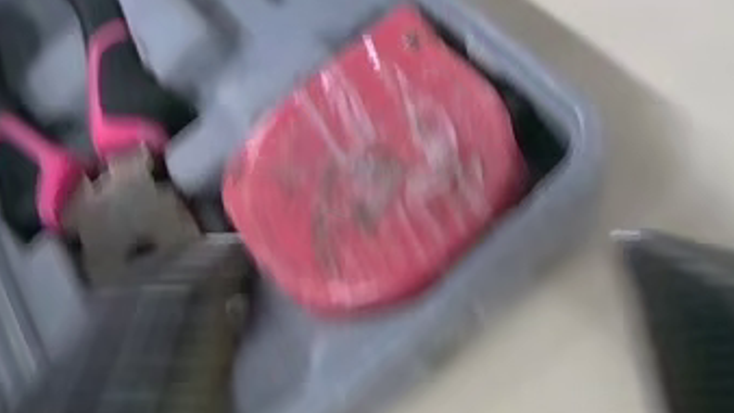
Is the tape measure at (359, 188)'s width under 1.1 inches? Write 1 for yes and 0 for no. 0
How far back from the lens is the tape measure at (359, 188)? ~0.165 meters
